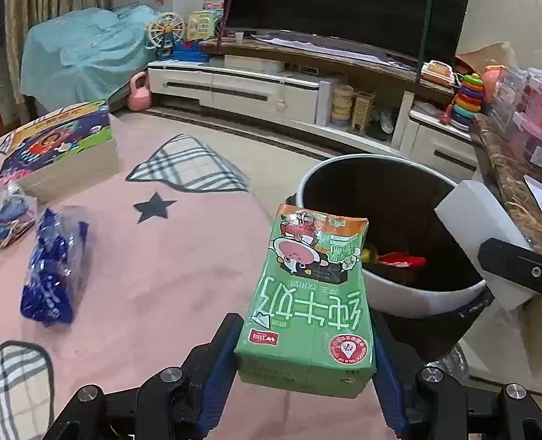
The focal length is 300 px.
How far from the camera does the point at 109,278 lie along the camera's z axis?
0.720 feet

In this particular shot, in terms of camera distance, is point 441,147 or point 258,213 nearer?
point 258,213

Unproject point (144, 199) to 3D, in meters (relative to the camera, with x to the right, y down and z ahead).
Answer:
(-0.133, -0.023, 0.295)

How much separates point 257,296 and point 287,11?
154.9cm

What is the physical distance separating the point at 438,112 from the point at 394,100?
0.827 ft

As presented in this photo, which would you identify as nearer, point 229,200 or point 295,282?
point 295,282

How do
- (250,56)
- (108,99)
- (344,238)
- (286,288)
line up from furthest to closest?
(108,99), (250,56), (344,238), (286,288)

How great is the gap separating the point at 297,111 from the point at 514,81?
0.954m

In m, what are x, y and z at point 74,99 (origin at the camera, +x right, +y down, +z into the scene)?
(-1.184, -0.733, 1.394)

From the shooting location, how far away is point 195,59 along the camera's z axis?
151.1cm

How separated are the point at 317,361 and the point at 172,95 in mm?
1914

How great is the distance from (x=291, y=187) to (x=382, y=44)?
785 mm

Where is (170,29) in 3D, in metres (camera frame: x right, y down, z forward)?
(-0.655, -1.195, 1.518)

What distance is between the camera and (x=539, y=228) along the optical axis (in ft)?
1.071

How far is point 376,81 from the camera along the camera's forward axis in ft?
3.634

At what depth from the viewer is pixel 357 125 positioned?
1282 mm

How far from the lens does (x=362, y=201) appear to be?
0.348 metres

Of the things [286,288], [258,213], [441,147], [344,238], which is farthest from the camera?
[441,147]

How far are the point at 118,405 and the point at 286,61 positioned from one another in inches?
56.29

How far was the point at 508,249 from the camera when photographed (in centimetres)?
11.6

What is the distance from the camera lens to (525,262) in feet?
0.341

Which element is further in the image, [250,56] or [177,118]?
[177,118]

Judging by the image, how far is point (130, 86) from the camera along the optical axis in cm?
162.0
